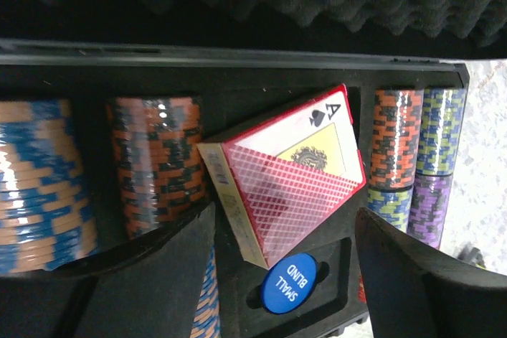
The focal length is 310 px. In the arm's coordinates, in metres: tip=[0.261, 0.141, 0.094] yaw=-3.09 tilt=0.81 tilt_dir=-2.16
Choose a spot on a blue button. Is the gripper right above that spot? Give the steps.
Blue button: pixel (287, 285)
Where the gripper would land: (277, 205)
Error right in the image ≈ 0.032 m
Error up in the image ≈ -0.082 m
Image right, in the arm's axes = (cos(yaw), sin(yaw)) = (cos(-3.09), sin(-3.09)) = (-0.999, -0.052)
Image up, in the arm's axes = (-sin(yaw), cos(yaw)) = (0.052, -0.999)
Move = error right × image right + error up × image up = 0.032 × (-0.999, -0.052) + (-0.082) × (0.052, -0.999) = (-0.036, 0.080) m
Goal = tip + move = (0.261, 0.141) + (-0.036, 0.080) = (0.225, 0.221) m
Length of the move = √((-0.036)² + 0.080²) = 0.088 m
Lined up (within 0.02 m)? 0.088 ≥ 0.02, so no
